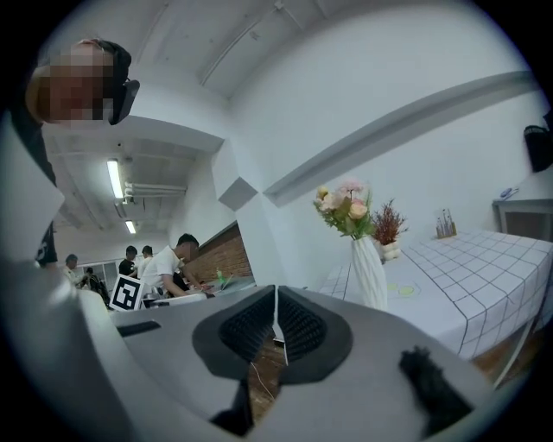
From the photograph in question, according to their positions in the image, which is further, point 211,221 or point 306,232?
point 211,221

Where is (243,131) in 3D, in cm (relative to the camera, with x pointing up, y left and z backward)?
(93.6, 36.6, -117.2)

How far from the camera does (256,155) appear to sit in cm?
108.1

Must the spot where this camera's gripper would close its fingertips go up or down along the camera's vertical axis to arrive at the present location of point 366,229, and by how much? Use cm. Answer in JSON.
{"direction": "up", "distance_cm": 3.5}

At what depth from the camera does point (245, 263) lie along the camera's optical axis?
5.085 ft

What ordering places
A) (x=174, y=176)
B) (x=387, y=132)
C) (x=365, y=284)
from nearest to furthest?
(x=365, y=284)
(x=387, y=132)
(x=174, y=176)

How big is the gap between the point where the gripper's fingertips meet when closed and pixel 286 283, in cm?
92.8

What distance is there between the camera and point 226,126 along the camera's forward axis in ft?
3.884

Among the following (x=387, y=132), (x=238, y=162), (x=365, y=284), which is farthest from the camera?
(x=238, y=162)

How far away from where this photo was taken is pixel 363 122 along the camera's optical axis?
560 millimetres

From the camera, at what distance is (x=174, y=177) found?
2.307m

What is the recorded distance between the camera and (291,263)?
1012mm

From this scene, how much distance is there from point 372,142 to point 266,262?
1.181 meters

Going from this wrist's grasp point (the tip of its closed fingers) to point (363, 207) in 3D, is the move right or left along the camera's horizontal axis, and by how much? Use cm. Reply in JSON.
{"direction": "right", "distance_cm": 19.1}

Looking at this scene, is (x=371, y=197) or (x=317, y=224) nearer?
(x=371, y=197)

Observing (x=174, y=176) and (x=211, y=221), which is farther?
(x=174, y=176)

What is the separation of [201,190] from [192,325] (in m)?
2.322

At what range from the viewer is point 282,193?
1.124 metres

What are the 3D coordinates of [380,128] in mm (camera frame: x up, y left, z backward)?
(590, -643, -587)

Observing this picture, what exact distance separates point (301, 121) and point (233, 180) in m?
0.690

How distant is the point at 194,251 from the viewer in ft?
4.167

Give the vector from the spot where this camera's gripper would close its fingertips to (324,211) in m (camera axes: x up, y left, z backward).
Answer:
(0.077, -0.122, -0.207)

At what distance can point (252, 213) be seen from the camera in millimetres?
1113

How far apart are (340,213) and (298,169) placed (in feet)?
2.305

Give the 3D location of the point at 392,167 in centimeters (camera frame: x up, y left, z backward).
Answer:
(32.9, -69.9, -61.1)

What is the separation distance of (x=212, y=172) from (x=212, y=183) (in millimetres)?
498

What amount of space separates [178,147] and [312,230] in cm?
249.0
